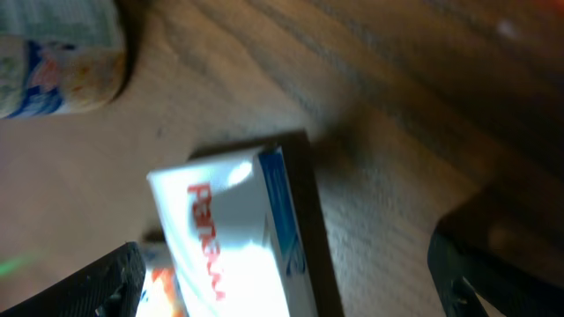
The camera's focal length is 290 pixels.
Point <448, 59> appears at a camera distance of 8.2 cm.
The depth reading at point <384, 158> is 9.6 cm.
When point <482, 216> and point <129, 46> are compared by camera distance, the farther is point <129, 46>.
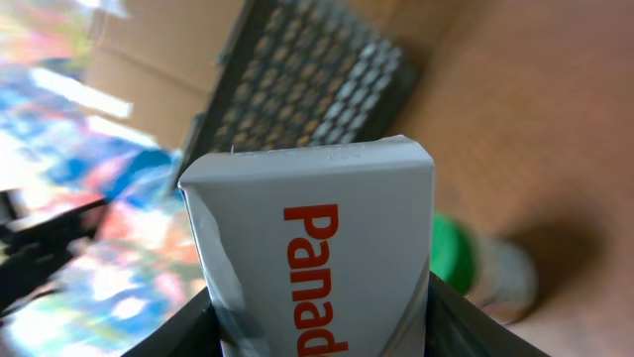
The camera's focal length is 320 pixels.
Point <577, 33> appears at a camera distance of 28.0 cm.
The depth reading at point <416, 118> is 45.8 cm.
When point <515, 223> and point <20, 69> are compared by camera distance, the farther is point <20, 69>.
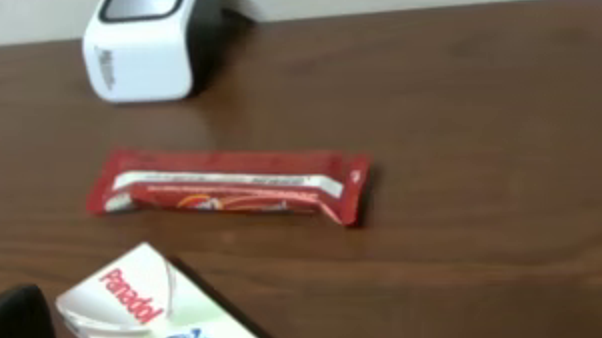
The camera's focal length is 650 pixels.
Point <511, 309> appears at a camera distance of 29.8 cm.
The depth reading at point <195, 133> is 48.2 cm.
